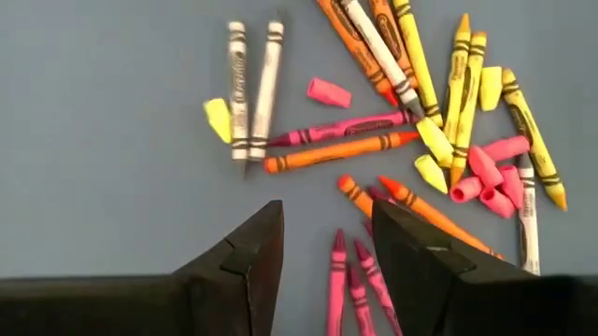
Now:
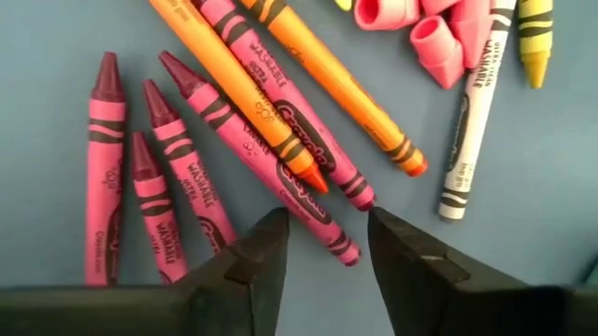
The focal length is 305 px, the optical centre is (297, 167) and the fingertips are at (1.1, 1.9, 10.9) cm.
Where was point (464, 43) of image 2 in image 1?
[510, 197]
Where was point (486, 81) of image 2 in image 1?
[530, 213]
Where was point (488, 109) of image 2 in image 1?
[536, 228]
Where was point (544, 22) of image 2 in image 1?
[554, 179]
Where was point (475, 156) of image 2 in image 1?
[536, 256]
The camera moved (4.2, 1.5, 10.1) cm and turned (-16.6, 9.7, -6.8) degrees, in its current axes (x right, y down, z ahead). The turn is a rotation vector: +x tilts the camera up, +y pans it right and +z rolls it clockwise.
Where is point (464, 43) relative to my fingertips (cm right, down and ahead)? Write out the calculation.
Match in image 1: (510, 197)
Lens distortion: small
With the camera's turn undone = (510, 197) rotated by (16.6, -9.7, 6.8) degrees = (442, 129)
Shift in y = 129 - 43 = 86 px
Pixels from centre = 129 - 167 = -38 px
Depth = (focal length * move down - pixels from centre * move ahead) / shift = (305 * 1.5 - (-38) * 10.1) / 86 = (457.5 - (-383.8)) / 86 = 841.3 / 86 = 9.8 cm
Right of the camera = (x - centre x) * depth / focal length = (464 - 297) * 9.8 / 305 = 5.4 cm
Down from the camera = (y - centre y) * depth / focal length = (43 - 167) * 9.8 / 305 = -4.0 cm
Offset = (right, down, depth) - fingertips = (5.4, -4.0, 9.8) - (1.1, 1.9, 10.9) = (4.3, -5.9, -1.1) cm
Would closing now pinch that exact spot? no
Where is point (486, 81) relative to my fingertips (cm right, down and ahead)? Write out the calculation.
Match in image 1: (530, 213)
Lens distortion: small
With the camera's turn undone = (530, 213) rotated by (16.6, -9.7, 6.8) degrees = (454, 145)
Shift in y = 145 - 81 = 64 px
Pixels from centre = 145 - 167 = -22 px
Depth = (focal length * move down - pixels from centre * move ahead) / shift = (305 * 1.5 - (-22) * 10.1) / 64 = (457.5 - (-222.2)) / 64 = 679.7 / 64 = 10.6 cm
Right of the camera = (x - centre x) * depth / focal length = (486 - 297) * 10.6 / 305 = 6.6 cm
Down from the camera = (y - centre y) * depth / focal length = (81 - 167) * 10.6 / 305 = -3.0 cm
Offset = (right, down, depth) - fingertips = (6.6, -3.0, 10.6) - (1.1, 1.9, 10.9) = (5.5, -4.9, -0.3) cm
Would closing now pinch that exact spot? no
